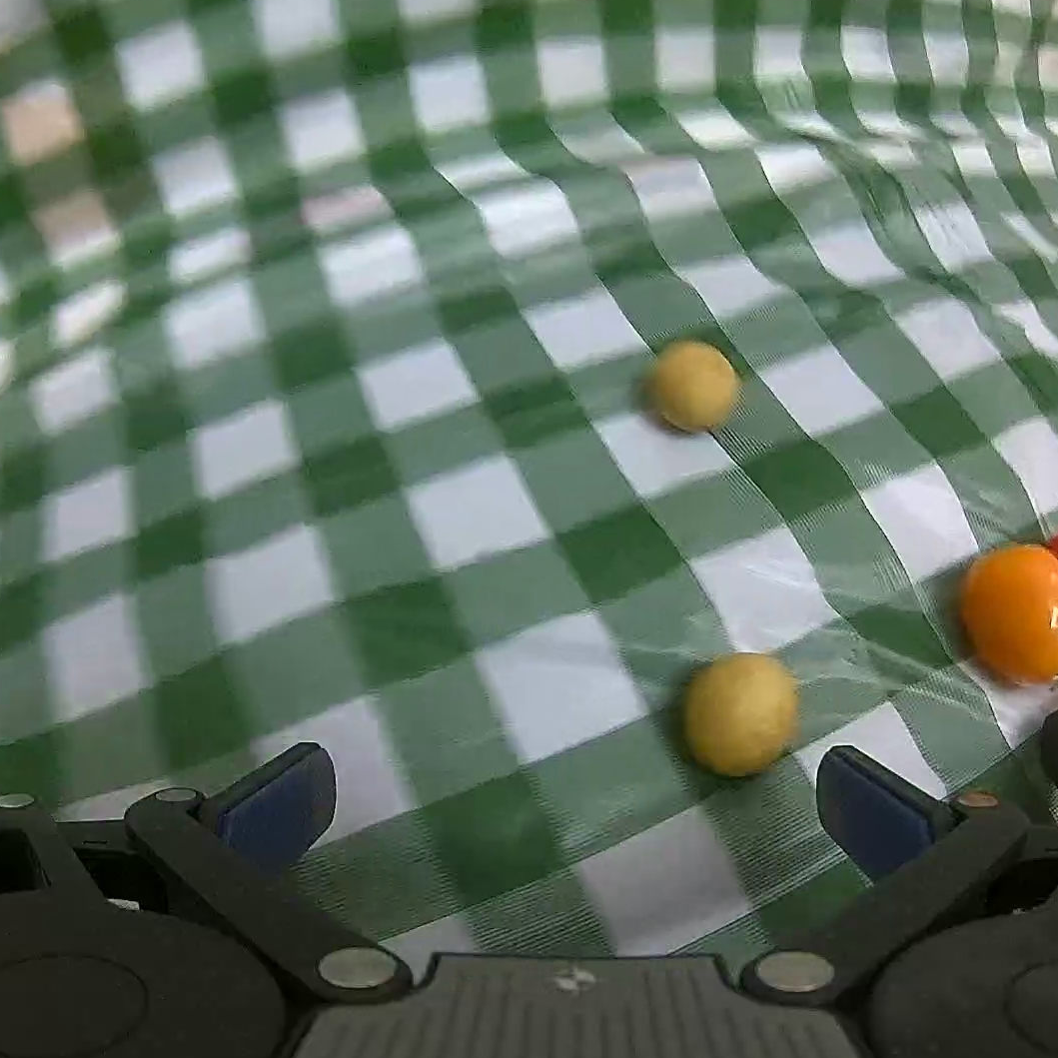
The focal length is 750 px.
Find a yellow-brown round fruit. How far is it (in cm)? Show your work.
Pixel: (742, 700)
Opposite edges: (741, 653), (741, 776)
Size in the image = 776 − 653 = 123 px
Actual size ≈ 2.9 cm
Depth = focal length × actual size / size in the image = 750 × 2.9 / 123 = 17.7 cm
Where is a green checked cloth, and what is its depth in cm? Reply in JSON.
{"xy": [249, 268], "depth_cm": 25.1}
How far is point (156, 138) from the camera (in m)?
0.241
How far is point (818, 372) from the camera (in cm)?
23.4
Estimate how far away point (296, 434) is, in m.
0.220
